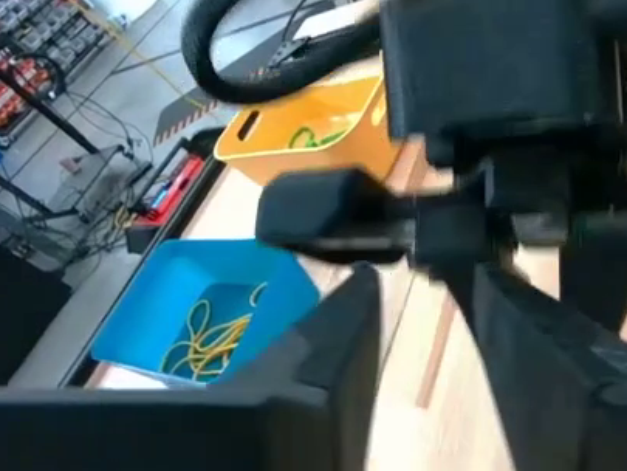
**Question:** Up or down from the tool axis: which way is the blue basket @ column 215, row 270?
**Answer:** To aim directly at the blue basket @ column 215, row 270, the end effector must shift, in its own frame, down.

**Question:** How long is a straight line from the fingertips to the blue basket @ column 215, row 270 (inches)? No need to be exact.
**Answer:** The blue basket @ column 215, row 270 lies roughly 17 in from the fingertips.

